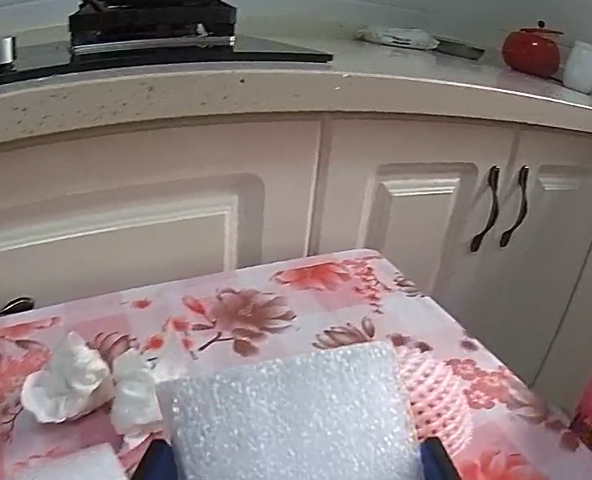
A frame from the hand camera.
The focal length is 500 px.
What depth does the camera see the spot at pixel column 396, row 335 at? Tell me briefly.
Somewhere near 429 millimeters.
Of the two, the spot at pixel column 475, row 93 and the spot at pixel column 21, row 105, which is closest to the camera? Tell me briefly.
The spot at pixel column 21, row 105, I think.
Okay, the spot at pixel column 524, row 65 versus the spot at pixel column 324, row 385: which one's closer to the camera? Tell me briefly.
The spot at pixel column 324, row 385.
